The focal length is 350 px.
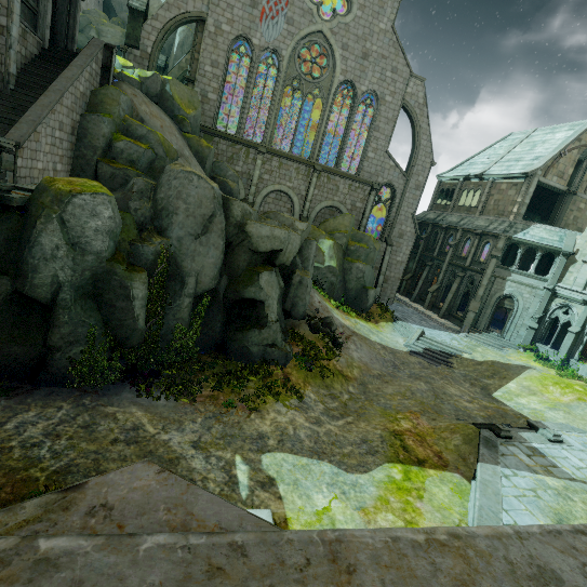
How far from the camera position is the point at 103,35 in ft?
136

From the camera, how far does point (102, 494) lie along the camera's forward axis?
173cm

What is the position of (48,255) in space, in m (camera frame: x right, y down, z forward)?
(-7.56, -1.16, 10.73)

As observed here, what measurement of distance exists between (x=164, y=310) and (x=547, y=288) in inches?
1174

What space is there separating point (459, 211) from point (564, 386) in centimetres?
2238

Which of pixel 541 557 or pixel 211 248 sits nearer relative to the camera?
pixel 541 557

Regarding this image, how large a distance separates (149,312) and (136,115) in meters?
12.4

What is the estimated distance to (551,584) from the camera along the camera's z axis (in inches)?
74.5

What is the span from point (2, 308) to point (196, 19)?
2493 cm

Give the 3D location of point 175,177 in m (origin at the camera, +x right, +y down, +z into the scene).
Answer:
(-4.75, -4.65, 14.05)

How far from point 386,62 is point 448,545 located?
34706 millimetres

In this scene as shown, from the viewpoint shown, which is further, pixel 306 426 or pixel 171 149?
pixel 171 149

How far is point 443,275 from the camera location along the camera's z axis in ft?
118

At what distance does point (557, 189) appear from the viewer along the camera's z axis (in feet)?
101

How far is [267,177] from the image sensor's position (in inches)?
1149

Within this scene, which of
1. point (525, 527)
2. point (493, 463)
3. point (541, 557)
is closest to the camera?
point (541, 557)

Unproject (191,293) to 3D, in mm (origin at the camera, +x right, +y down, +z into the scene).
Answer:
(-4415, 8, 15059)

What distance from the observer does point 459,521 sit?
33.1ft

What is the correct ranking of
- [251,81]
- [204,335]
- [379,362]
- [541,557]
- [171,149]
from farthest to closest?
[251,81] > [379,362] > [171,149] > [204,335] > [541,557]

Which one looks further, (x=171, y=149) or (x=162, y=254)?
(x=171, y=149)

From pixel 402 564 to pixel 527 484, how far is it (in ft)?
43.3

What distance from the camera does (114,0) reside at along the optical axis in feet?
161

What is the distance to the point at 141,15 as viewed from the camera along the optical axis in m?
24.0
